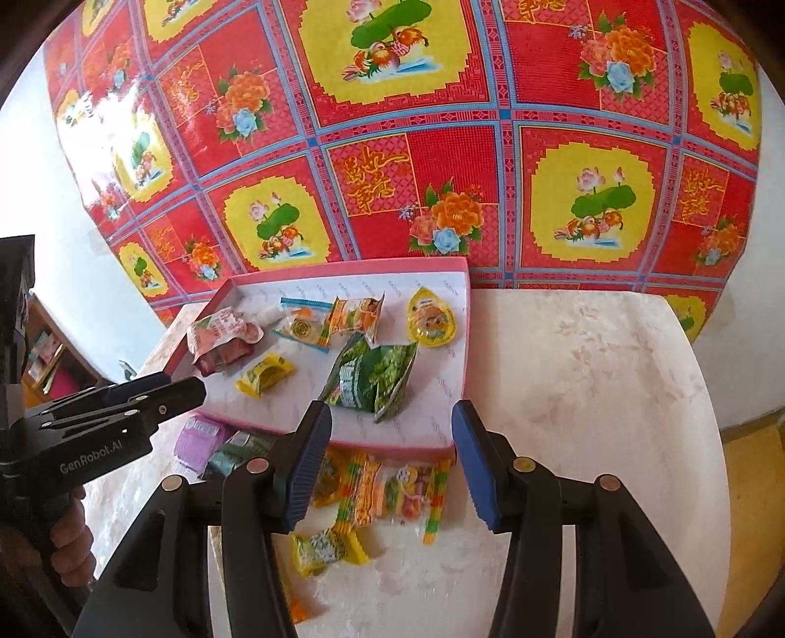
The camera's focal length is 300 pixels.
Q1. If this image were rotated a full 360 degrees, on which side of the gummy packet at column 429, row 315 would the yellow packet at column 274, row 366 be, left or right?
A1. Left.

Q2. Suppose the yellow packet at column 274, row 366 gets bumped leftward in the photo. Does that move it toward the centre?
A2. No.

